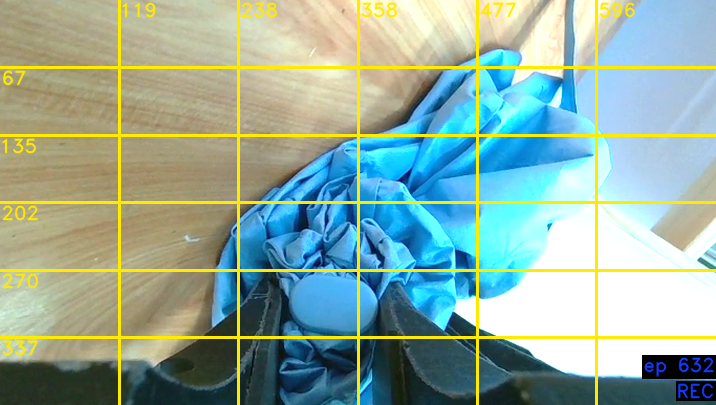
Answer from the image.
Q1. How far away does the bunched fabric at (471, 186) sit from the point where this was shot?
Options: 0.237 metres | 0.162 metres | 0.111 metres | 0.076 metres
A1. 0.162 metres

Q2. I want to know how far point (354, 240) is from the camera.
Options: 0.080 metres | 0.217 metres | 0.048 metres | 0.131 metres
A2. 0.131 metres

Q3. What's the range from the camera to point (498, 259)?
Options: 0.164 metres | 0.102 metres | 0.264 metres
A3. 0.164 metres

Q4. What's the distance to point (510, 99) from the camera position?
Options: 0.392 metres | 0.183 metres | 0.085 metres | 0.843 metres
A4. 0.183 metres

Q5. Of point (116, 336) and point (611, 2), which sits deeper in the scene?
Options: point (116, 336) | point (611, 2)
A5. point (611, 2)

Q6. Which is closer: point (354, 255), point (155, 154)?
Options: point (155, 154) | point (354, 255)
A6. point (155, 154)

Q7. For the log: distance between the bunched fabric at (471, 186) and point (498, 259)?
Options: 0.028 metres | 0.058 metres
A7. 0.028 metres

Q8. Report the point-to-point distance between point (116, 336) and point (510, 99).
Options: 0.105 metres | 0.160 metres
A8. 0.160 metres

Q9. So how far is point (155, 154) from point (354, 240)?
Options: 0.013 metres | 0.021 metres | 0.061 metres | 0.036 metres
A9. 0.061 metres

